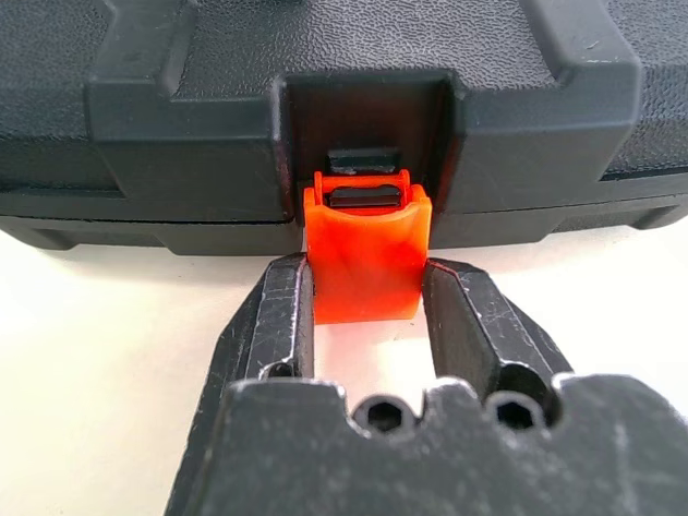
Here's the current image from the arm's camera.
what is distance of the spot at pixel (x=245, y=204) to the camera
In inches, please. I'd say 3.7 in.
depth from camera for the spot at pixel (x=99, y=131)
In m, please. About 0.077 m.
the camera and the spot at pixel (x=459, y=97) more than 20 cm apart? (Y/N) N.
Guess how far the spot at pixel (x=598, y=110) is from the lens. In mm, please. I'd say 80 mm.
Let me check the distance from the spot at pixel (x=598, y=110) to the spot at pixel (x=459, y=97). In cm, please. Close to 2.6 cm.
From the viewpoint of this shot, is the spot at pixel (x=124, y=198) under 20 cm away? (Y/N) Y.
